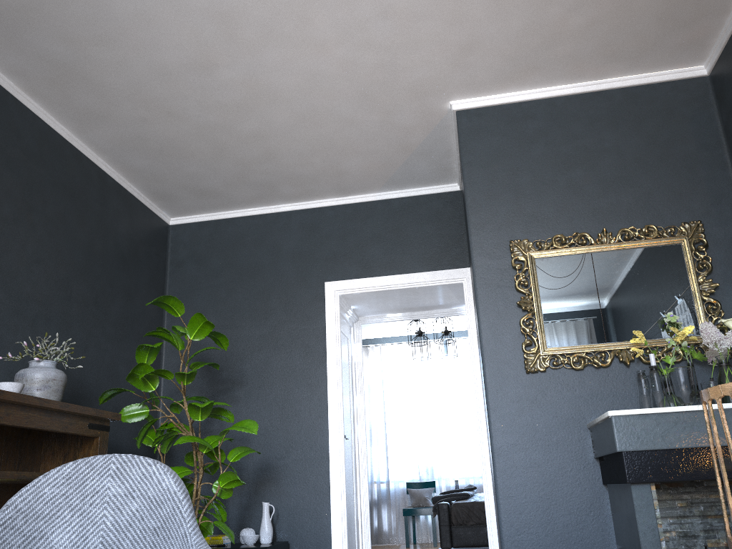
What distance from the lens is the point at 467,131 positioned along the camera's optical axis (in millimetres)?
3944

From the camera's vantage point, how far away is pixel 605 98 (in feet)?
12.6

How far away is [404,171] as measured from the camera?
485cm

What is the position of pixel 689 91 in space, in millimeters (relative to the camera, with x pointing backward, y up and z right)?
(-3765, 1145, 1921)

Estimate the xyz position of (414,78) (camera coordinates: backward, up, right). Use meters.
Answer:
(-3.76, 1.22, 0.29)

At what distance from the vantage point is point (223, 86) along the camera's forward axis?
3740mm

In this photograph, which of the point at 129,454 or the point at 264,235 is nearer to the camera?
the point at 129,454

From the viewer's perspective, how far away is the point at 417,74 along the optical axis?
372cm

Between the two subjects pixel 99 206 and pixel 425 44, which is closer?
pixel 425 44

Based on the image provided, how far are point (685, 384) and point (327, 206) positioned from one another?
308 cm

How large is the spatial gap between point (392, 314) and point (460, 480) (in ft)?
12.9

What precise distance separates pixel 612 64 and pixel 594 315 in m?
1.49

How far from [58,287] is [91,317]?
367 mm

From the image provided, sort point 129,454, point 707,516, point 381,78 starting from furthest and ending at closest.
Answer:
point 381,78
point 707,516
point 129,454

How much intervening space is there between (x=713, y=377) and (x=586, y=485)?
84 centimetres

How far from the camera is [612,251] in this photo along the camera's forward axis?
3.54 metres

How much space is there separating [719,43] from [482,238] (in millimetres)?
1691

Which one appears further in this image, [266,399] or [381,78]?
[266,399]

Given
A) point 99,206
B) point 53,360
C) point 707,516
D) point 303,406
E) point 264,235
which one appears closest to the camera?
point 707,516

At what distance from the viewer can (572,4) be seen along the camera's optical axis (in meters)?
3.24

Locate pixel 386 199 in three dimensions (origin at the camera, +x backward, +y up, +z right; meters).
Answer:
(-5.16, 0.70, 0.17)

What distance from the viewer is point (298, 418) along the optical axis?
475 cm

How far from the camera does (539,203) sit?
372cm
